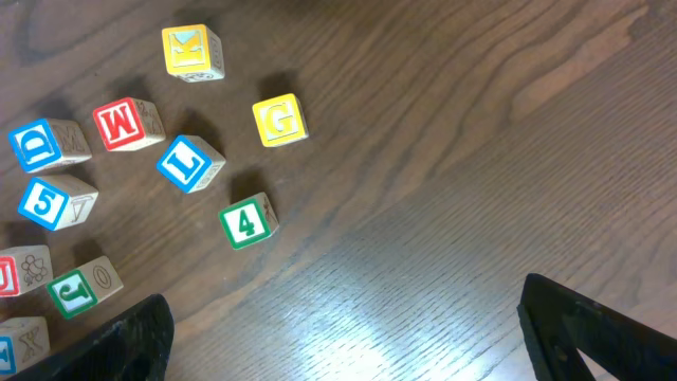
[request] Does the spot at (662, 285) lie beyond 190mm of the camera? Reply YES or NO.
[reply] YES.
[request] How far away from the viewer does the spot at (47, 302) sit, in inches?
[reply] Its depth is about 11in.
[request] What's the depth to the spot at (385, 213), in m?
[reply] The spot at (385, 213) sits about 0.27m away.
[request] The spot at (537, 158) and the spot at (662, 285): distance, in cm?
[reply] About 15cm, straight-line.
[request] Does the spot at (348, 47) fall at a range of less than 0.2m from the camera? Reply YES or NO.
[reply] NO.
